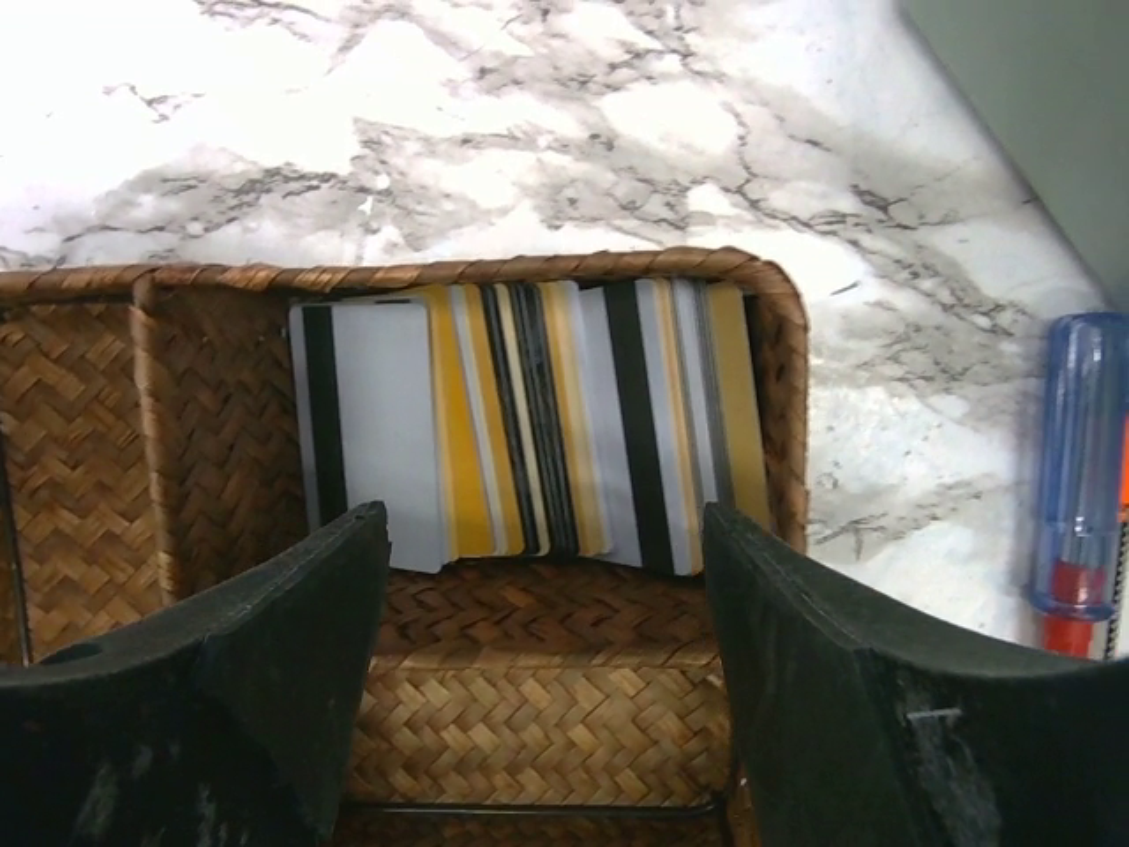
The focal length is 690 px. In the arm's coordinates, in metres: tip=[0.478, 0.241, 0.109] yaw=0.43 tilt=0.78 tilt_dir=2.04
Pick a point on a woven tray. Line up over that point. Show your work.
Woven tray: pixel (547, 683)
Going straight down, the gripper lands at: (561, 473)
Error right in the image ≈ -0.009 m
Error up in the image ≈ -0.079 m
Image right, in the arm's axes = (cos(yaw), sin(yaw)) = (cos(0.43), sin(0.43)) = (0.909, 0.417)
Image up, in the arm's axes = (-sin(yaw), cos(yaw)) = (-0.417, 0.909)
Move = error right × image right + error up × image up = -0.009 × (0.909, 0.417) + (-0.079) × (-0.417, 0.909) = (0.025, -0.076) m
Goal = tip + move = (0.478, 0.241) + (0.025, -0.076) = (0.503, 0.165) m
Length of the move = √(0.025² + (-0.076)²) = 0.080 m
Lined up before the move (within 0.02 m)? 0.080 ≥ 0.02, so no
